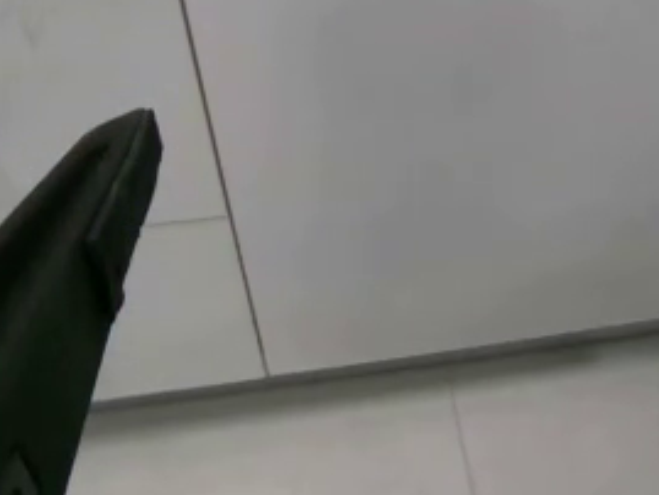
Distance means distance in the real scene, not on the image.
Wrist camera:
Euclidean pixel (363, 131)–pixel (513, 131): 3.9 in
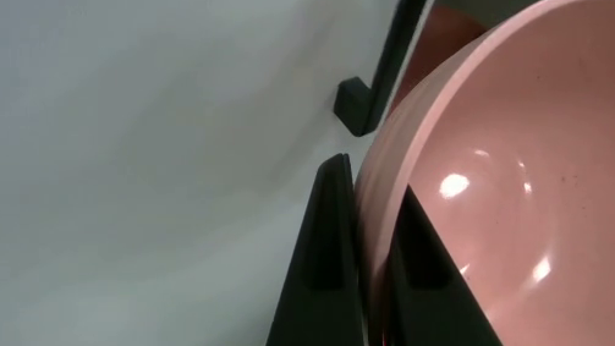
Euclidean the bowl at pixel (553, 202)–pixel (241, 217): 6.3 in
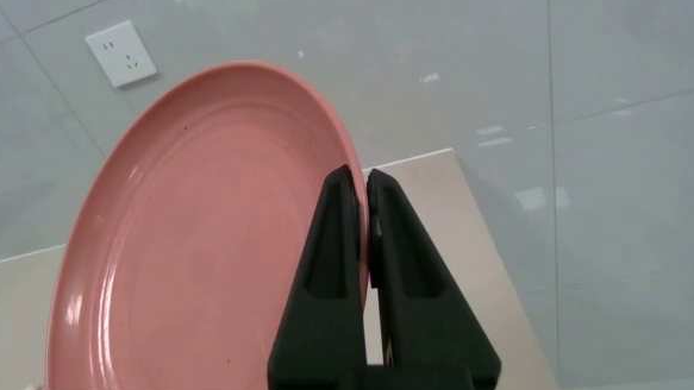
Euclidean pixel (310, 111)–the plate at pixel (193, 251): 3.0 in
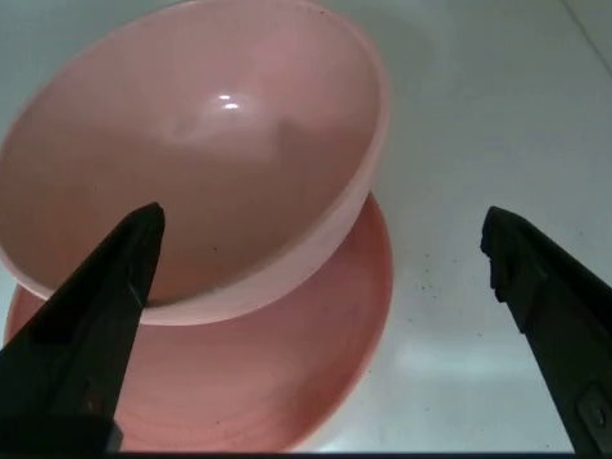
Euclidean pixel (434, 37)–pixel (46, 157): 7.7 in
